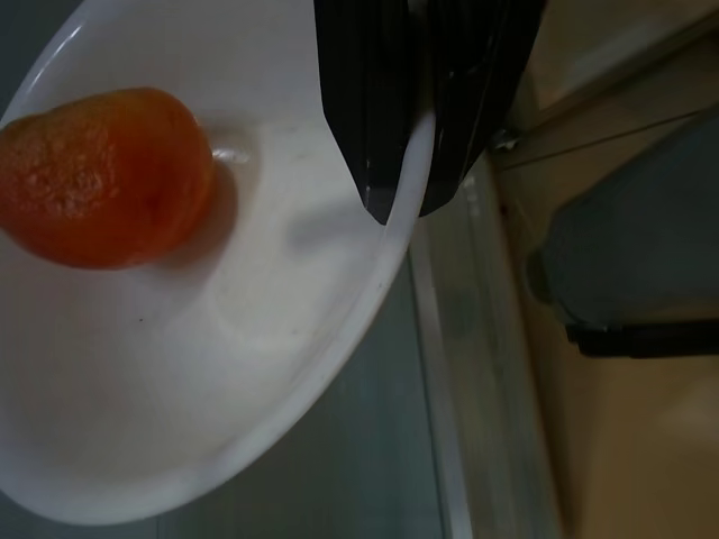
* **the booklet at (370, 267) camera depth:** No booklet visible
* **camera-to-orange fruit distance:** 4.6 inches
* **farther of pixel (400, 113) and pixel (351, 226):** Pixel (351, 226)
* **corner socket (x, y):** Not in the image
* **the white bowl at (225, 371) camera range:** 5.2 inches
